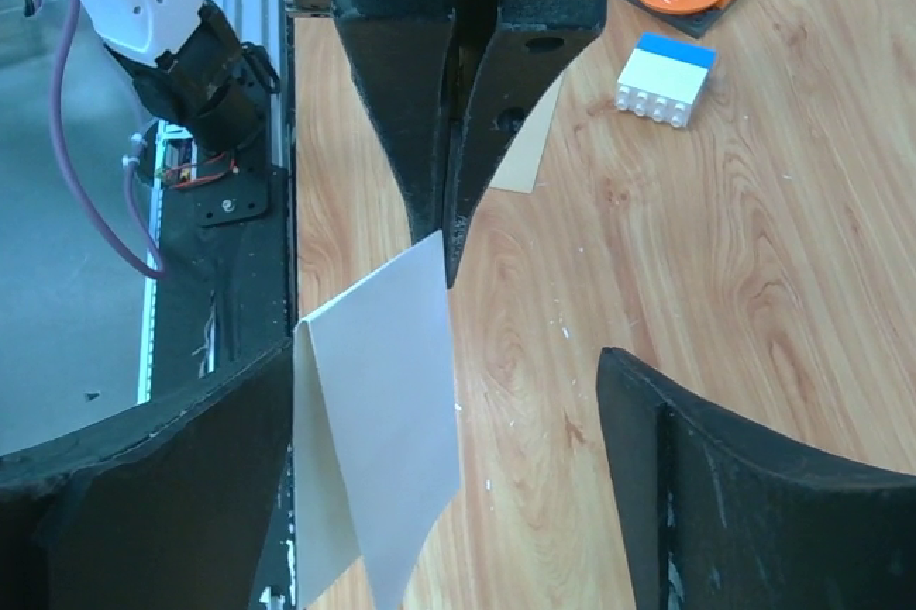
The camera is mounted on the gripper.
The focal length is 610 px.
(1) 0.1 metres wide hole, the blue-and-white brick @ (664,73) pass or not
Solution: Yes.
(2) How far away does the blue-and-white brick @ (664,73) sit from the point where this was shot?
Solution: About 49.6 centimetres.
